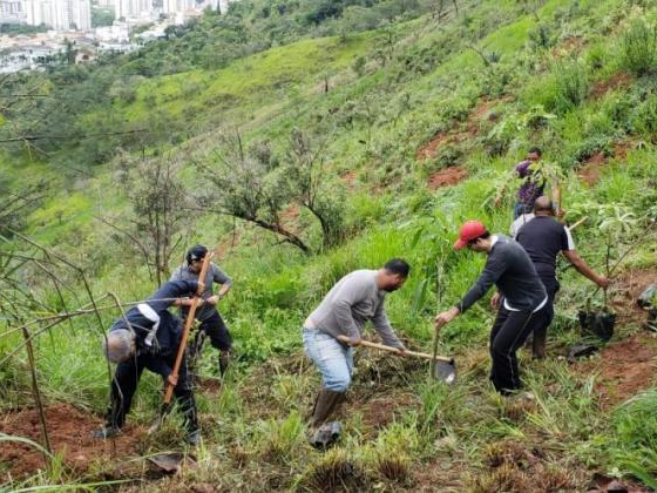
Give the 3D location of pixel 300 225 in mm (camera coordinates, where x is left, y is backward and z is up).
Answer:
(514, -12651, 387)

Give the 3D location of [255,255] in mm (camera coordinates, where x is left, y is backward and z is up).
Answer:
(1275, -11770, -154)

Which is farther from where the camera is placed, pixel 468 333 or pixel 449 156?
pixel 449 156

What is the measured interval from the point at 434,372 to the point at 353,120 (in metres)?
18.6

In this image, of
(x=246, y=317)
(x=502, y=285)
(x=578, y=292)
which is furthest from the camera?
(x=246, y=317)

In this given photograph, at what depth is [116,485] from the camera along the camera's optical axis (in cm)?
434

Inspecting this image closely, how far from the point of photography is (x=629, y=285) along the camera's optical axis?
5.94 m

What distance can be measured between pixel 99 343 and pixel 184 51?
76.8 metres

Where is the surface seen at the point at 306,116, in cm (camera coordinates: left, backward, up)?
(94, -2930, 566)

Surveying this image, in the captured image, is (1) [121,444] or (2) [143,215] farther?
(2) [143,215]

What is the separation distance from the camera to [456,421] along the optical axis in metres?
4.68

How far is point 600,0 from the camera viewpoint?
16025 millimetres

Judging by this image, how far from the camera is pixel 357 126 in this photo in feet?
71.3

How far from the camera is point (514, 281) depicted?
15.5ft

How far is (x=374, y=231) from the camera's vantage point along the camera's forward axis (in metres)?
9.54

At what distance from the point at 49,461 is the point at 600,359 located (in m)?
3.94

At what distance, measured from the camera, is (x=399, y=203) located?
426 inches

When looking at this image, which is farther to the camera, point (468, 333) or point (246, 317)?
point (246, 317)

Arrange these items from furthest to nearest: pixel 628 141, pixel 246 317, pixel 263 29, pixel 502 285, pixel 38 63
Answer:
pixel 263 29, pixel 628 141, pixel 246 317, pixel 502 285, pixel 38 63

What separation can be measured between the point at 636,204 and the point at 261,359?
4.33 metres

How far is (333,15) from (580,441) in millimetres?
67080

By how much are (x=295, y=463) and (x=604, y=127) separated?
7.26m

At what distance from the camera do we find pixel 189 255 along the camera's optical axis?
19.5ft
